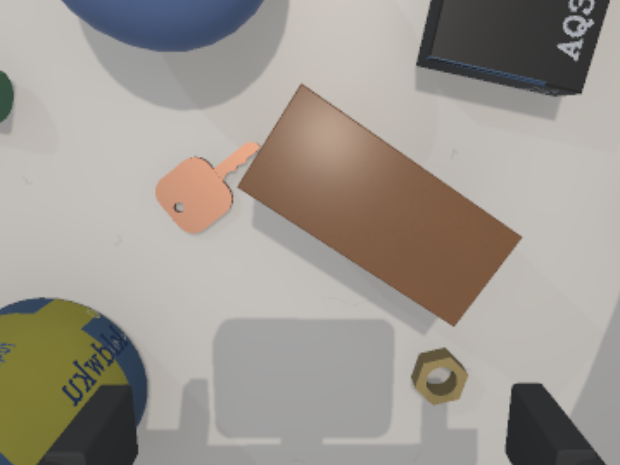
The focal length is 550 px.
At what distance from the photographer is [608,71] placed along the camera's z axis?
0.669 ft

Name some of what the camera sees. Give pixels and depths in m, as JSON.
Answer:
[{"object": "key", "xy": [201, 189], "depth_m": 0.212}, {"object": "block", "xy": [377, 206], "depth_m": 0.163}, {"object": "nut", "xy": [444, 388], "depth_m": 0.225}]

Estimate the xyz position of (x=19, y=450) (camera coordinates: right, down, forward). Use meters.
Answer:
(-0.075, 0.057, 0.144)

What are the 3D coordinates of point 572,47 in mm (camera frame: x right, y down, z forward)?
(85, -60, 180)

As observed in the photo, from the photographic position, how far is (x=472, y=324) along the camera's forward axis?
0.736ft

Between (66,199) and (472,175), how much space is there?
0.155 m

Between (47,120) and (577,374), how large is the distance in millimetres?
234

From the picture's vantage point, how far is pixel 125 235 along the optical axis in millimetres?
219

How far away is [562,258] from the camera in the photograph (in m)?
0.218

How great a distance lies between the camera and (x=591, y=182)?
212 mm

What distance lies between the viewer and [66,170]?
0.215 m

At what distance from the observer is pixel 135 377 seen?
0.215 meters

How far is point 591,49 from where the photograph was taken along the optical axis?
180 mm

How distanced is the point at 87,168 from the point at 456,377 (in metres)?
0.165
